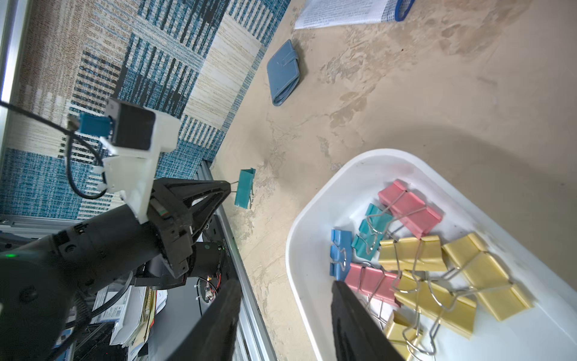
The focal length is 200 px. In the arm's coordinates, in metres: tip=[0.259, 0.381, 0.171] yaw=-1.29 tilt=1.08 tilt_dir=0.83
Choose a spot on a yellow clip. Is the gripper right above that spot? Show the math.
Yellow clip: at (505, 302)
Spot straight below the gripper: (393, 281)
Error right in the picture ≈ 0.072 m
Error up in the picture ≈ -0.009 m
Picture right, in the arm's axes = (cos(yaw), sin(yaw)) = (cos(-1.29), sin(-1.29)) = (0.277, -0.961)
Picture up, in the arm's axes = (-sin(yaw), cos(yaw)) = (0.961, 0.277)
Move = error right × picture right + error up × picture up = 0.072 × (0.277, -0.961) + (-0.009) × (0.961, 0.277) = (0.011, -0.072) m
Target = tip + move = (0.259, 0.381) + (0.011, -0.072) = (0.270, 0.309) m
Distance to move = √(0.011² + (-0.072)²) = 0.073 m
Lined up (within 0.02 m)? 0.073 ≥ 0.02, so no
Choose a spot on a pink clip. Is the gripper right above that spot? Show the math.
Pink clip: at (405, 203)
Spot straight below the gripper: (393, 281)
Error right in the picture ≈ 0.025 m
Error up in the picture ≈ 0.065 m
Picture right, in the arm's axes = (cos(yaw), sin(yaw)) = (cos(-1.29), sin(-1.29)) = (0.277, -0.961)
Picture up, in the arm's axes = (-sin(yaw), cos(yaw)) = (0.961, 0.277)
Move = error right × picture right + error up × picture up = 0.025 × (0.277, -0.961) + 0.065 × (0.961, 0.277) = (0.069, -0.006) m
Target = tip + move = (0.259, 0.381) + (0.069, -0.006) = (0.328, 0.375) m
Distance to move = √(0.069² + (-0.006)²) = 0.069 m
Lined up (within 0.02 m)? 0.069 ≥ 0.02, so no
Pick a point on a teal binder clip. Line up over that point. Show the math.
Teal binder clip: at (243, 199)
Spot straight below the gripper: (393, 281)
Error right in the picture ≈ -0.146 m
Error up in the picture ≈ 0.087 m
Picture right, in the arm's axes = (cos(yaw), sin(yaw)) = (cos(-1.29), sin(-1.29)) = (0.277, -0.961)
Picture up, in the arm's axes = (-sin(yaw), cos(yaw)) = (0.961, 0.277)
Move = error right × picture right + error up × picture up = -0.146 × (0.277, -0.961) + 0.087 × (0.961, 0.277) = (0.043, 0.164) m
Target = tip + move = (0.259, 0.381) + (0.043, 0.164) = (0.302, 0.545) m
Distance to move = √(0.043² + 0.164²) = 0.170 m
Lined up to begin with (within 0.02 m)? 0.170 ≥ 0.02, so no
